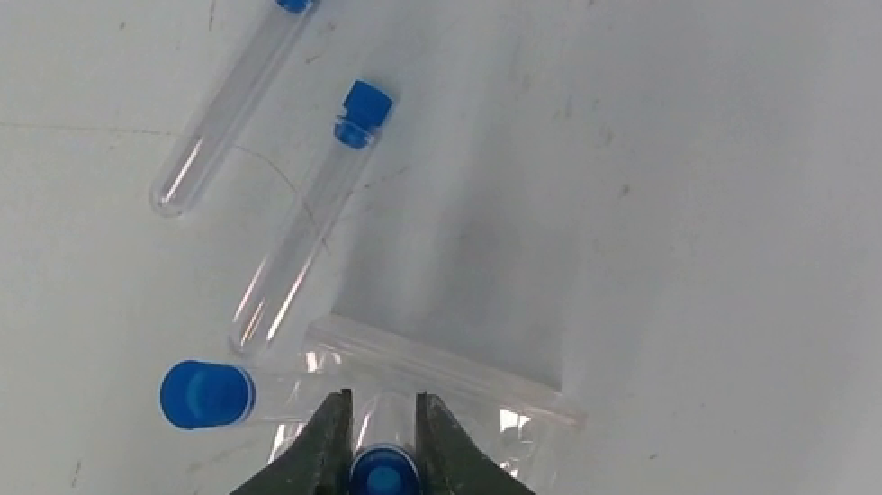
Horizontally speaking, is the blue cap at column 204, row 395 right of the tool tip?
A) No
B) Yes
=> A
